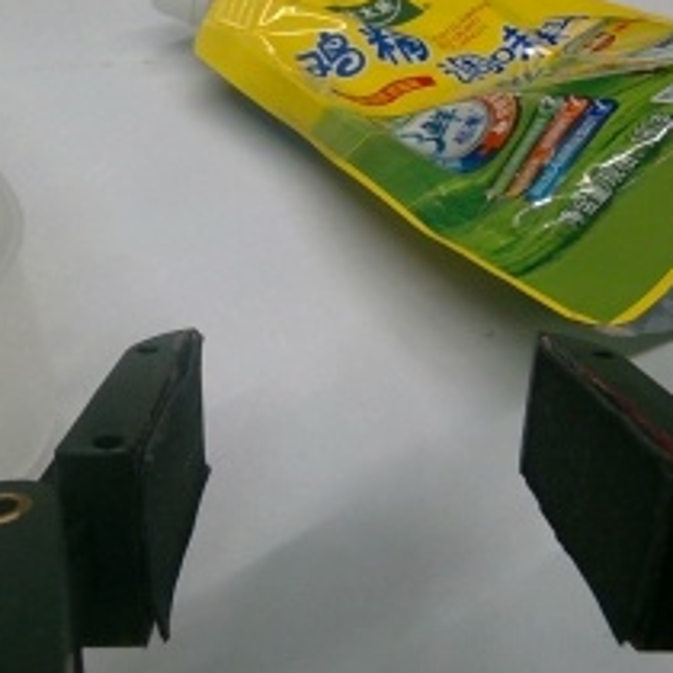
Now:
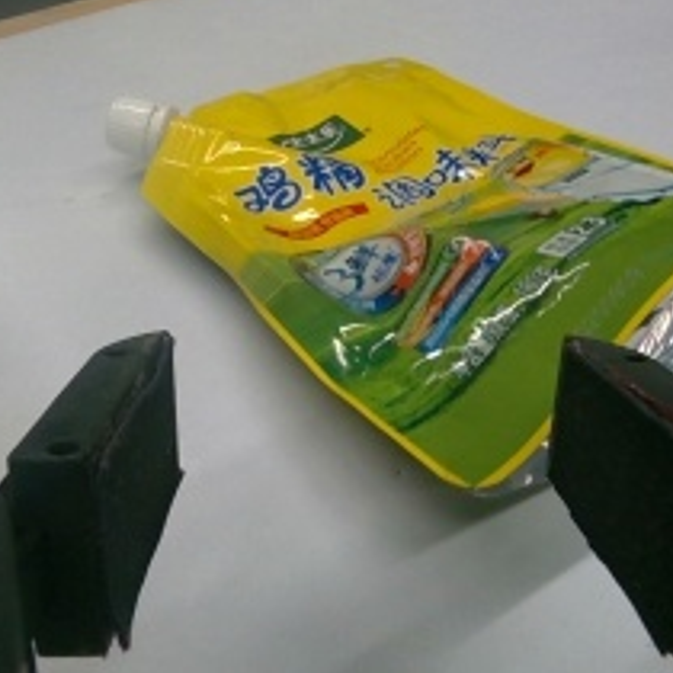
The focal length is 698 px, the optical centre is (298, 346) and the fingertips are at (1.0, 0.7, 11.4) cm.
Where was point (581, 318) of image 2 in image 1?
out of view
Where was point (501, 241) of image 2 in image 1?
[606, 95]
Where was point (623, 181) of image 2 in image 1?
out of view
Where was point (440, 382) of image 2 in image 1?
[550, 231]
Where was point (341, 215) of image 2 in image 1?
[407, 86]
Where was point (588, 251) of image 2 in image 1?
out of view
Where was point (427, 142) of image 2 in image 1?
[492, 19]
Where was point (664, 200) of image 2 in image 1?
out of view
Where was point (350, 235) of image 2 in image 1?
[422, 103]
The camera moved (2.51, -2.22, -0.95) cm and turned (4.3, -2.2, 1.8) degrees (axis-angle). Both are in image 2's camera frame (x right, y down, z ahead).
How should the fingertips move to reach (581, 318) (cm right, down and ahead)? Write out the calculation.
Same point in image 1: out of view, so can't triangulate
Depth by eye ≈ 14.0 cm
Right of the camera = (x - centre x) * depth / focal length = (581 - 298) * 14.0 / 698 = 5.7 cm
Down from the camera = (y - centre y) * depth / focal length = (318 - 346) * 14.0 / 698 = -0.6 cm
Offset = (right, down, depth) - fingertips = (5.7, -0.6, 14.0) - (1.0, 0.7, 11.4) = (4.7, -1.3, 2.6) cm
Is that point where the fingertips would close? no
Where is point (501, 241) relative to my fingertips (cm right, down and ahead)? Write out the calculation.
Same point in image 1: (606, 95)
Lens distortion: small
With the camera's turn undone = (606, 95) rotated by (-4.3, 2.2, -1.8) degrees = (623, 139)
Shift in x = 623 - 501 = 122 px
Pixels from centre = 623 - 298 = 325 px
Depth = (focal length * move right - pixels from centre * move ahead) / shift = (698 * 2.51 - 325 * (-0.95)) / 122 = (1751.98 - (-308.75)) / 122 = 2060.73 / 122 = 16.9 cm
Right of the camera = (x - centre x) * depth / focal length = (501 - 298) * 16.9 / 698 = 4.9 cm
Down from the camera = (y - centre y) * depth / focal length = (241 - 346) * 16.9 / 698 = -2.5 cm
Offset = (right, down, depth) - fingertips = (4.9, -2.5, 16.9) - (1.0, 0.7, 11.4) = (3.9, -3.2, 5.5) cm
Is that point where the fingertips would close? no
